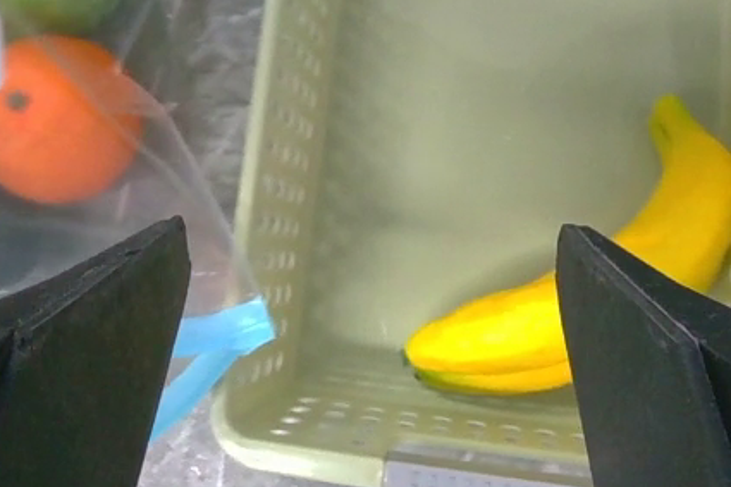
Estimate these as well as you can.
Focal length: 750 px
Cutting the photo along a vertical line between the orange ball and the yellow bananas, which half, left or right, would the yellow bananas end up in?
Answer:
right
In image coordinates where x increases rightward, what sign, negative or positive, does the horizontal displacement from the orange ball to the yellow bananas have?
Answer:
positive
